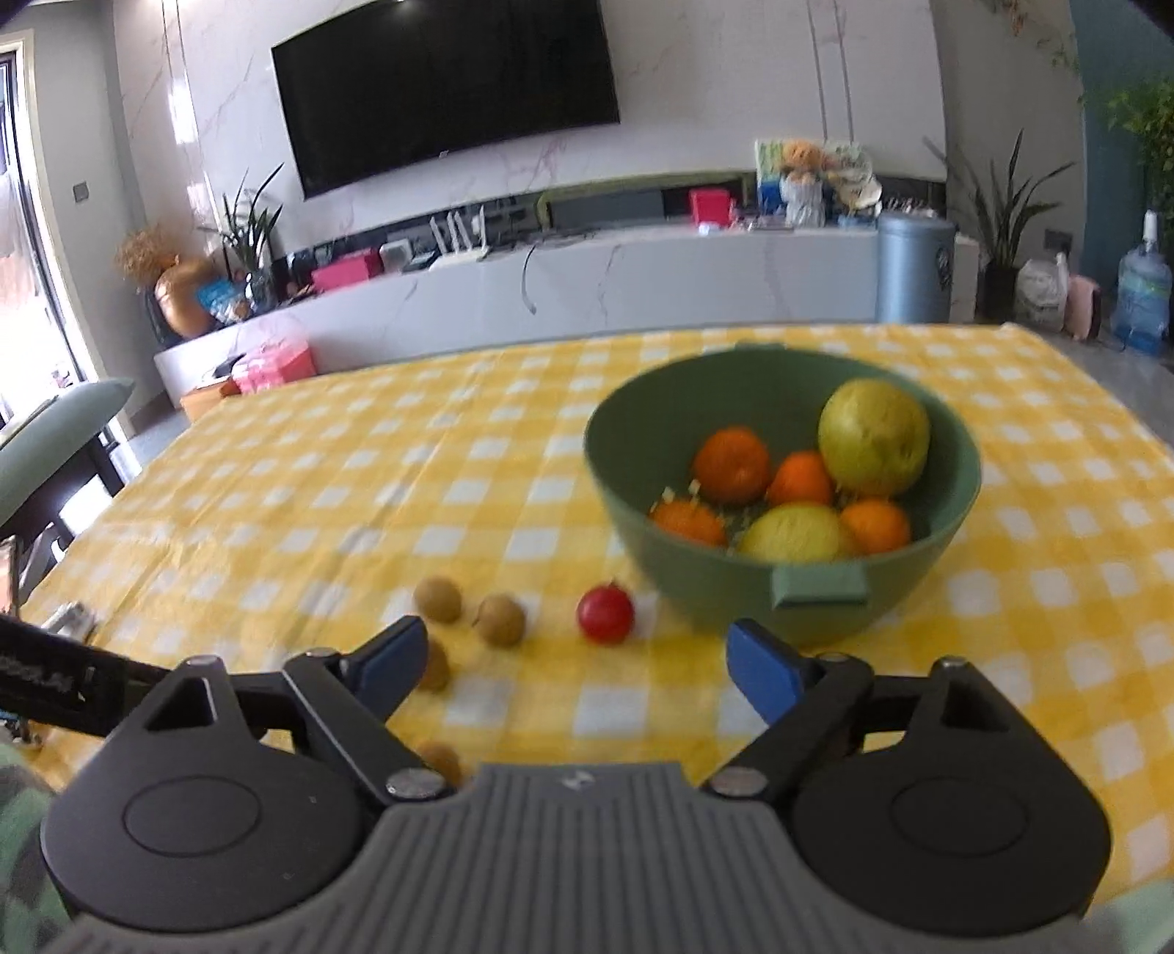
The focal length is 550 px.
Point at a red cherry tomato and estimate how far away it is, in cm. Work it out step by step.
Position in the image: (607, 613)
Endpoints: (598, 586), (613, 645)
Size in pixels = √((613 − 598)² + (645 − 586)²) = 61 px
Physical size ≈ 3.0 cm
Distance from the camera = focal length × physical size ÷ size in pixels = 550 × 3.0 ÷ 61 = 27.0 cm
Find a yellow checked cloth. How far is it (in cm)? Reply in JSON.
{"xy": [367, 478], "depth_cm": 43.8}
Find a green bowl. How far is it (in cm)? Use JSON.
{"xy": [901, 586], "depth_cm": 19.2}
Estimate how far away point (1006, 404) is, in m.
0.379
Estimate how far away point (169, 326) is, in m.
2.035
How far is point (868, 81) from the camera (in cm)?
130.8
